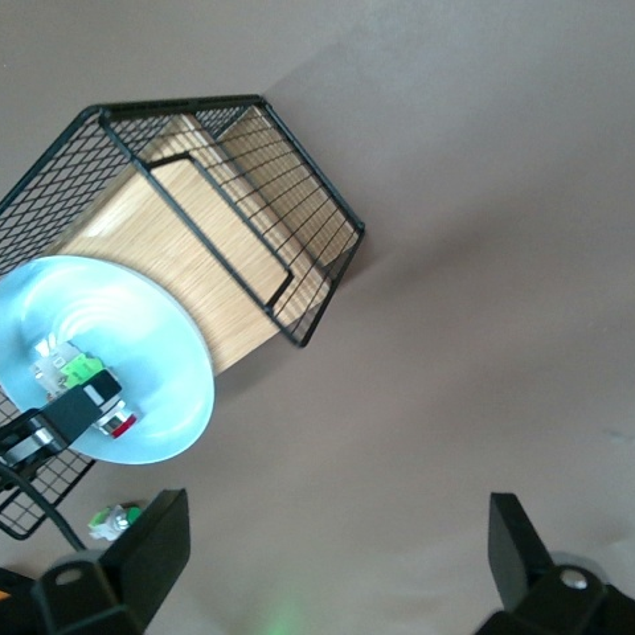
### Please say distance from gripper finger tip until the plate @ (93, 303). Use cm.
~30.8 cm

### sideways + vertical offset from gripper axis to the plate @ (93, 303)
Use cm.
left 20.1 cm / up 4.6 cm

